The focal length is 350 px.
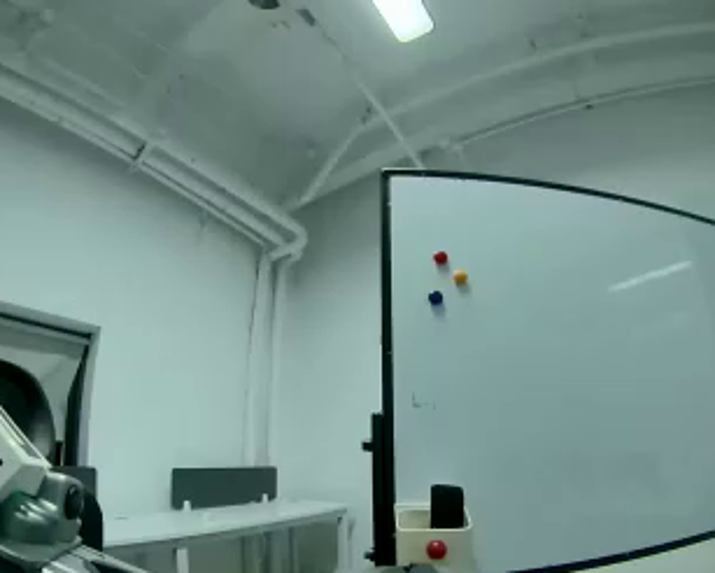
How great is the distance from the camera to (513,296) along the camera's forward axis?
69.6 centimetres

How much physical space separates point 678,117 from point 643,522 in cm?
264.9

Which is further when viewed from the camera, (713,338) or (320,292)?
(320,292)

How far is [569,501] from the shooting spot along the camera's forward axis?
495mm

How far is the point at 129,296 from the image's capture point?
6.617 feet

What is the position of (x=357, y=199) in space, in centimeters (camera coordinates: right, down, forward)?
(-0.6, -69.9, 293.2)

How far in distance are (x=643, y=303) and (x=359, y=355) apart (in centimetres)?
184.9

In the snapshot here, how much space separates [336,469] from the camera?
2.111 metres

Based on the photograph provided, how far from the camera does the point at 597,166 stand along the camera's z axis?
2008 mm

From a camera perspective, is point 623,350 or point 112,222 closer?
point 623,350

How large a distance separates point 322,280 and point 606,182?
2.078 meters

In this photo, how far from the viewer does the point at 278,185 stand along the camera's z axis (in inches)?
121.23

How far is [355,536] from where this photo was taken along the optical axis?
185.5cm

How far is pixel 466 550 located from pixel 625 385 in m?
0.499

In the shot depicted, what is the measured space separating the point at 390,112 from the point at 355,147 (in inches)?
18.52

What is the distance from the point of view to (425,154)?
8.940 ft

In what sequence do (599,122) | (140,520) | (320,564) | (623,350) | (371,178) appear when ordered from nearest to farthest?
1. (623,350)
2. (140,520)
3. (320,564)
4. (599,122)
5. (371,178)

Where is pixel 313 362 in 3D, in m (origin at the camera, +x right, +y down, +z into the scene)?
(-0.331, 0.538, 2.548)

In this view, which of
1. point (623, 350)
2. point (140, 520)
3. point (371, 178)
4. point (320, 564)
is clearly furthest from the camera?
point (371, 178)

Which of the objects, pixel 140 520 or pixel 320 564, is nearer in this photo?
pixel 140 520

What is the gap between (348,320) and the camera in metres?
2.517

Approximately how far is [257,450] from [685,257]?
2.561 metres

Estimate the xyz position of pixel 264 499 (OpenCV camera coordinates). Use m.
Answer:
(-0.678, 1.378, 2.056)
